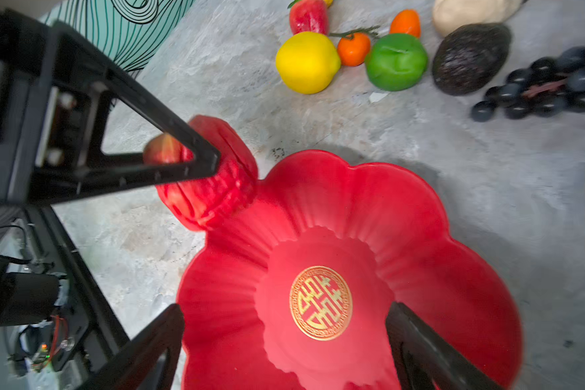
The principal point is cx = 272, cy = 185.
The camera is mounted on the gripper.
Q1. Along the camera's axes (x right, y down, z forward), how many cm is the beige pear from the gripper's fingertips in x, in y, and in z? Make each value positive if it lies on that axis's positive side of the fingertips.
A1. (17.7, -21.7, 12.7)

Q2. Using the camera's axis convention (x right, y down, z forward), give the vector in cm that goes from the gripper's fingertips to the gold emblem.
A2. (3.6, 5.1, 12.0)

